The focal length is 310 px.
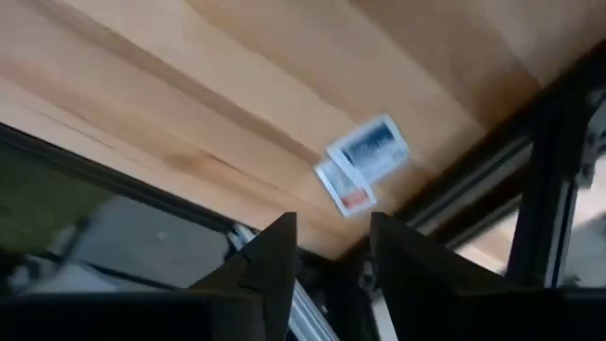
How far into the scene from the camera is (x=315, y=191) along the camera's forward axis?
0.938 ft

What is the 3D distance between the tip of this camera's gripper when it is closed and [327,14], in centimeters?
14.6

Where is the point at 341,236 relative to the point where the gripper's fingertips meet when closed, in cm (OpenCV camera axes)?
(2.4, 5.0, 21.5)

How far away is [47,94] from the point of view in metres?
0.206

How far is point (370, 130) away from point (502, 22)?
115 millimetres

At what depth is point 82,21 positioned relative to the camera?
0.596ft

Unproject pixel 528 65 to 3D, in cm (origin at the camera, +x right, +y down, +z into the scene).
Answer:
(16.6, -7.9, 22.7)

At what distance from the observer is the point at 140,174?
10.06 inches

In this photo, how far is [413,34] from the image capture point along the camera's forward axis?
20.7 centimetres

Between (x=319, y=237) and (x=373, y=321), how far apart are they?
0.101 meters

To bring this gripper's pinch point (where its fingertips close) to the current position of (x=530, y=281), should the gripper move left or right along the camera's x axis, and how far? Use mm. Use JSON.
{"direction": "right", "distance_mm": 127}

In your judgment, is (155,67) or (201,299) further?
(155,67)

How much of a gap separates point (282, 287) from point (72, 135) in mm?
234

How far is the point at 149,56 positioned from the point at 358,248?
263mm

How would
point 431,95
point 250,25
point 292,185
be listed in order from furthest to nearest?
point 292,185, point 431,95, point 250,25

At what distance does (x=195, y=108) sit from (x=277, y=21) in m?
0.086

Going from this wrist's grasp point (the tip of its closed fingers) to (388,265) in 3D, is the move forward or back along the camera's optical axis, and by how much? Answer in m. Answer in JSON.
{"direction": "back", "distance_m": 0.023}

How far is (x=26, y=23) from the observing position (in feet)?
0.589

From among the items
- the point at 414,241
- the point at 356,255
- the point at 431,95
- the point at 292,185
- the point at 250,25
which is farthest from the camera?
the point at 356,255

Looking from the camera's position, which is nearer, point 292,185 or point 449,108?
point 449,108

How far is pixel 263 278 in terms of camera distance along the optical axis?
0.203 feet

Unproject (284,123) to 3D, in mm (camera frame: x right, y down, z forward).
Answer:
(-19, -37, 240)

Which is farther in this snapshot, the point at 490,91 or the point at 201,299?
the point at 490,91

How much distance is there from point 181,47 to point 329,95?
10.6 cm

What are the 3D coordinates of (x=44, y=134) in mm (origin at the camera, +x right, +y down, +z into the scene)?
(-195, -27, 222)

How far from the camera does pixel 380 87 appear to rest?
0.229m

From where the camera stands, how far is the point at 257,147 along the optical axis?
0.823 ft
